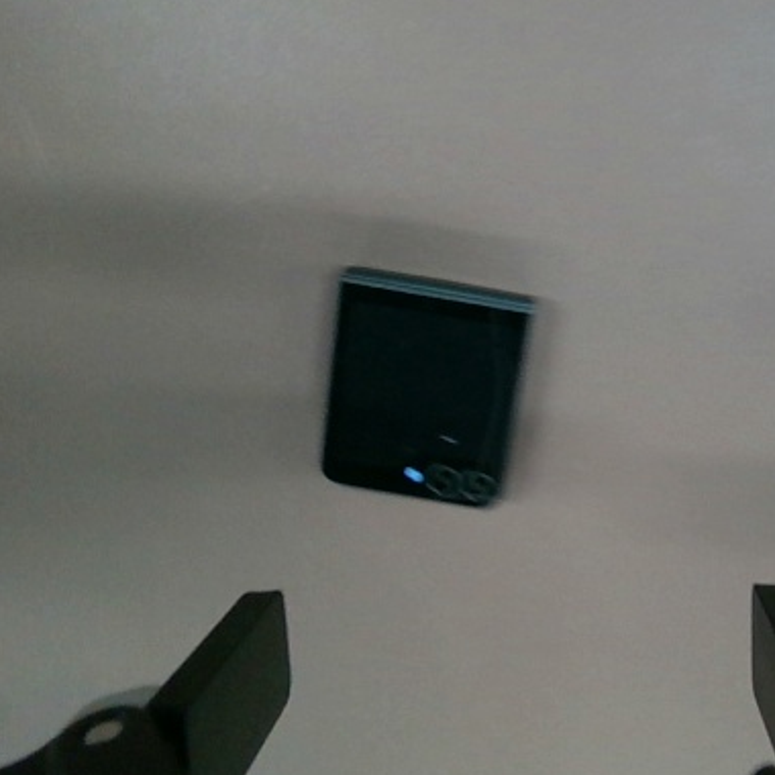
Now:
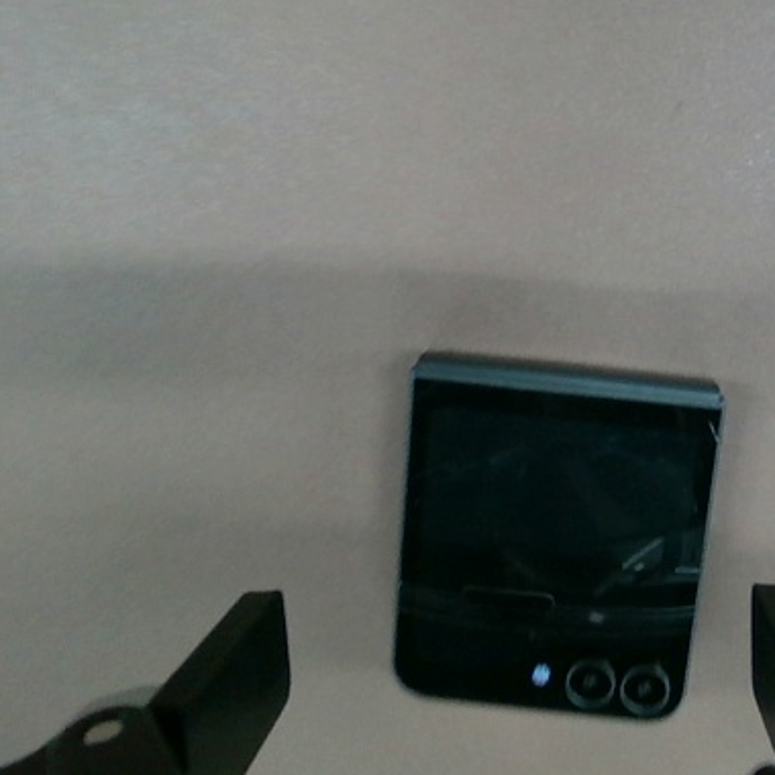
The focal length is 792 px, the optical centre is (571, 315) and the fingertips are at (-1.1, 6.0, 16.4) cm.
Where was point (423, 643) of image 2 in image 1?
[342, 452]
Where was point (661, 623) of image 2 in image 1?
[486, 443]
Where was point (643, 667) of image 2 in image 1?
[476, 472]
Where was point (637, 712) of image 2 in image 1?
[474, 501]
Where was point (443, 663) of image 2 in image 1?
[354, 462]
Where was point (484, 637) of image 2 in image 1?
[378, 447]
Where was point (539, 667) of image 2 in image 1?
[411, 469]
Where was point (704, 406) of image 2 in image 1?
[522, 311]
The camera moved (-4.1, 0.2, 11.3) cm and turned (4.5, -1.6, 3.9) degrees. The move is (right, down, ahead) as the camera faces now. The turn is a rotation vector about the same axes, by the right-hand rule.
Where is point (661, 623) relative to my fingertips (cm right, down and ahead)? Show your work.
Same point in image 1: (486, 443)
Lens distortion: small
With the camera's turn undone = (486, 443) rotated by (-4.5, 1.6, -3.9) degrees = (518, 512)
Disparity in x = 518 − 661 = -143 px
Pixels from centre = 518 − 571 = -53 px
Depth = (focal length × move right − pixels from centre × move ahead) / disparity = (792 × (-4.1) − (-53) × 11.3) / (-143) = (-3247.2 − (-598.9)) / (-143) = -2648.3 / (-143) = 18.5 cm
Right of the camera = (x − centre x) × depth / focal length = (661 − 571) × 18.5 / 792 = 2.1 cm
Down from the camera = (y − centre y) × depth / focal length = (623 − 315) × 18.5 / 792 = 7.2 cm
Offset = (right, down, depth) − fingertips = (2.1, 7.2, 18.5) − (-1.1, 6.0, 16.4) = (3.2, 1.2, 2.1) cm
Is that point where the fingertips would close? no
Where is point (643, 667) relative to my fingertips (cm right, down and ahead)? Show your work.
Same point in image 1: (476, 472)
Lens distortion: small
With the camera's turn undone = (476, 472) rotated by (-4.5, 1.6, -3.9) degrees = (510, 543)
Disparity in x = 510 − 643 = -133 px
Pixels from centre = 510 − 571 = -61 px
Depth = (focal length × move right − pixels from centre × move ahead) / disparity = (792 × (-4.1) − (-61) × 11.3) / (-133) = (-3247.2 − (-689.3)) / (-133) = -2557.9 / (-133) = 19.2 cm
Right of the camera = (x − centre x) × depth / focal length = (643 − 571) × 19.2 / 792 = 1.7 cm
Down from the camera = (y − centre y) × depth / focal length = (667 − 315) × 19.2 / 792 = 8.5 cm
Offset = (right, down, depth) − fingertips = (1.7, 8.5, 19.2) − (-1.1, 6.0, 16.4) = (2.8, 2.5, 2.8) cm
Is that point where the fingertips would close? no
